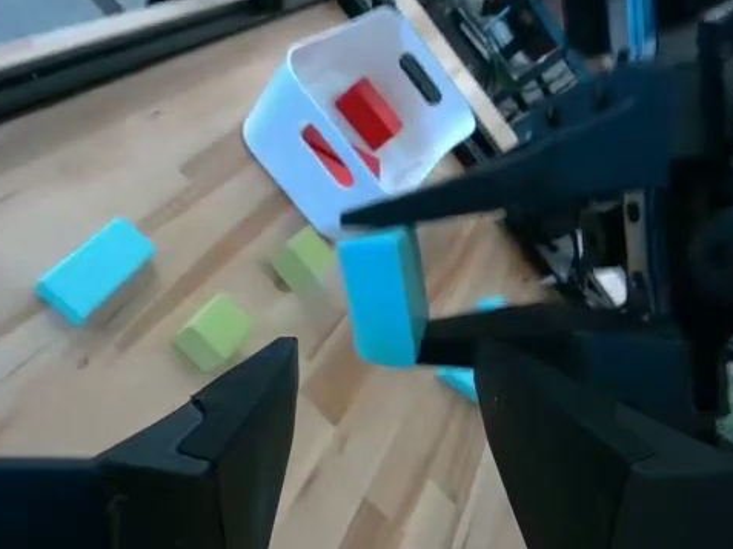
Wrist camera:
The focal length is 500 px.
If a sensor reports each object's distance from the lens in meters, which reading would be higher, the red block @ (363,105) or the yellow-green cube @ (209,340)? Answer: The red block.
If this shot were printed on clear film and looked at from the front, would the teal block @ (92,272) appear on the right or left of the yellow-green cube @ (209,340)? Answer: Left.
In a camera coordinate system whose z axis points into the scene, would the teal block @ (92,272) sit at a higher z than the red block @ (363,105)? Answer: No.
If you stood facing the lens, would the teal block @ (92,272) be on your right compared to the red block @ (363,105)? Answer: Yes.
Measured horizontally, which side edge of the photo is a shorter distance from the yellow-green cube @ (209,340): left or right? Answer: Left.
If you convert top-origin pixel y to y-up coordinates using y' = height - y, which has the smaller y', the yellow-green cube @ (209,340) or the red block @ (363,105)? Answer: The yellow-green cube.
